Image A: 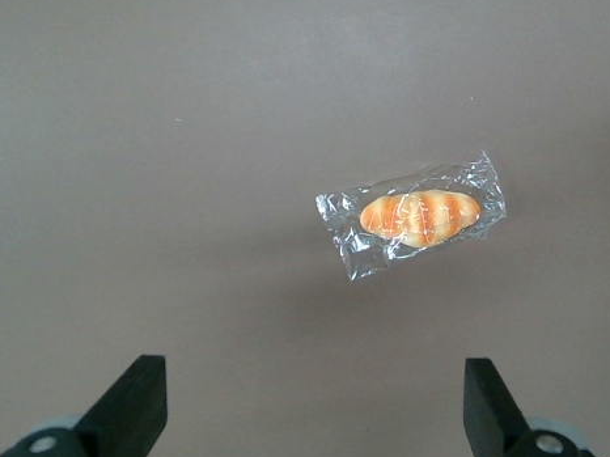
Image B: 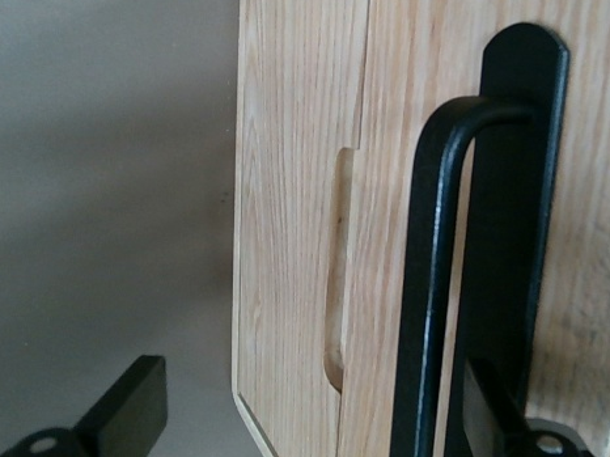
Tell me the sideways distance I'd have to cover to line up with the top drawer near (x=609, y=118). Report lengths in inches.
It's 3.0 inches right.
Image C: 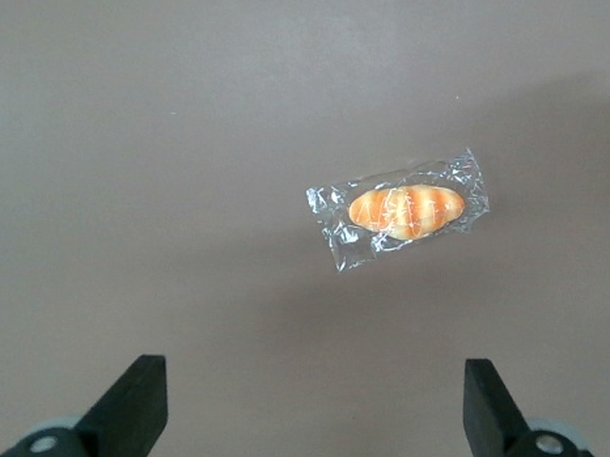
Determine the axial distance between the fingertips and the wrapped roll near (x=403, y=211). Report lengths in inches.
16.7 inches in the pointing direction.
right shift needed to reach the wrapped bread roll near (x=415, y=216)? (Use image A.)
Yes.
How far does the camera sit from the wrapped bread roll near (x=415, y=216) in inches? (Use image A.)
It's about 22.5 inches away.
